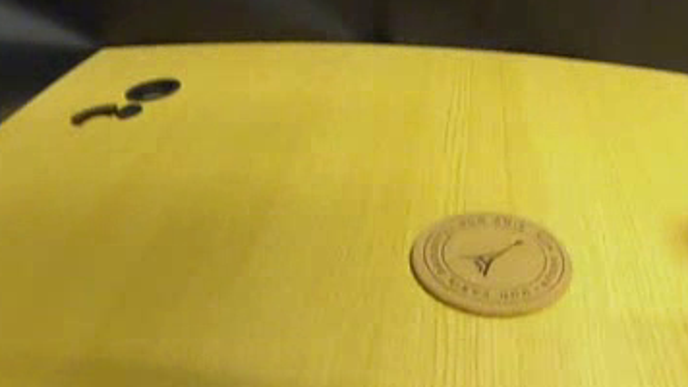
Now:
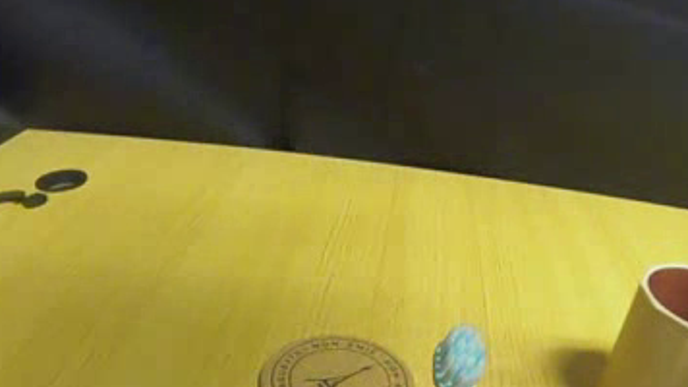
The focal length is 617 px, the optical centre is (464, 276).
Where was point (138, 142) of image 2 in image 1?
[228, 47]
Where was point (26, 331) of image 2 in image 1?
[147, 237]
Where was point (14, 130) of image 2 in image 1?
[92, 50]
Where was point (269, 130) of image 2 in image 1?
[364, 26]
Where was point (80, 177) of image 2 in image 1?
[172, 84]
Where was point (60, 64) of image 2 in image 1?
out of view
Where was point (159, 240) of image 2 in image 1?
[274, 138]
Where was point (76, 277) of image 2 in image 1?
[192, 180]
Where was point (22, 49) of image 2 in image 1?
out of view
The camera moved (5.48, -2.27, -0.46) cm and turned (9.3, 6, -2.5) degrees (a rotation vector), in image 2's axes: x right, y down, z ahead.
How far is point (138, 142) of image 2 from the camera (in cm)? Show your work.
Same point in image 1: (228, 47)
Lens distortion: too large to triangulate
Estimated depth ≈ 60.7 cm
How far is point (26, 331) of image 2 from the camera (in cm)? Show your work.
Same point in image 1: (147, 237)
Lens distortion: too large to triangulate
Estimated depth ≈ 32.8 cm
